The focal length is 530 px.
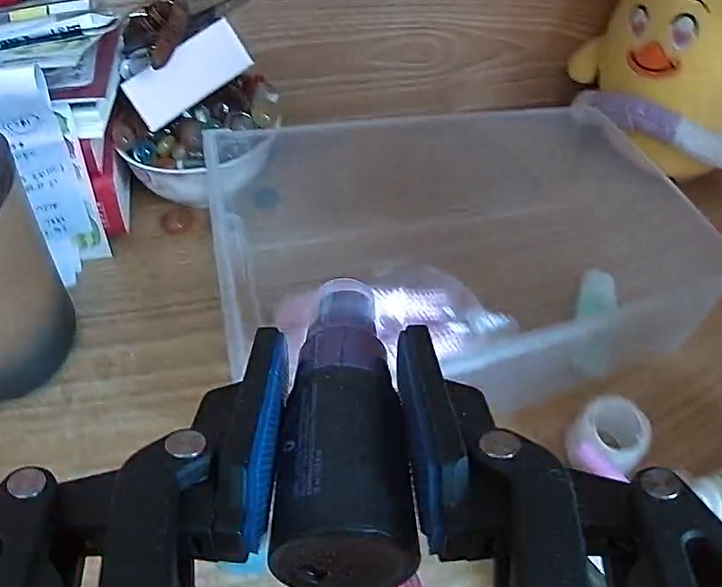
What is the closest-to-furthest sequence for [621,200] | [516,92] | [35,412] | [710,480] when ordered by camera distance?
1. [710,480]
2. [35,412]
3. [621,200]
4. [516,92]

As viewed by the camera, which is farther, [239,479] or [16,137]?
[16,137]

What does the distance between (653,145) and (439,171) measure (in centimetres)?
18.1

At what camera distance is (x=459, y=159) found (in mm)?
322

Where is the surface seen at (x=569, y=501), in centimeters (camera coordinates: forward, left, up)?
(6.6, -2.9, -3.0)

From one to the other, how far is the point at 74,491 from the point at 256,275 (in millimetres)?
235

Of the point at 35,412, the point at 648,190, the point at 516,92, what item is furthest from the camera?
the point at 516,92

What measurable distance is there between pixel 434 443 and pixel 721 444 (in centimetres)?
26.0

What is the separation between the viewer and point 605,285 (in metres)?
0.299

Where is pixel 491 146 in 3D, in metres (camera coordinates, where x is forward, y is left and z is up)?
(0.321, -0.083, 0.091)

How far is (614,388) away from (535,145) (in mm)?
165

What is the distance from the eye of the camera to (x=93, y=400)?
0.241 meters

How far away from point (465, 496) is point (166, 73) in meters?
0.272

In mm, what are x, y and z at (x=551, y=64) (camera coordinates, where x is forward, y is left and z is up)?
(438, -179, 206)

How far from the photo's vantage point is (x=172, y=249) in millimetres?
313

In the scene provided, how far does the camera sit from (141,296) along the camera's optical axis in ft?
0.941

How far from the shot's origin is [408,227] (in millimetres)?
339

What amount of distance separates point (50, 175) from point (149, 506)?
0.243 meters

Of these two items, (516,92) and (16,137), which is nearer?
(16,137)

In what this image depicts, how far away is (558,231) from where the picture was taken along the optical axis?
0.349 m

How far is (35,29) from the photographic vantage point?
0.651 ft

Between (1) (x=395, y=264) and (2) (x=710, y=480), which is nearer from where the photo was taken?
(2) (x=710, y=480)

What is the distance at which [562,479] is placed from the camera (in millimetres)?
71
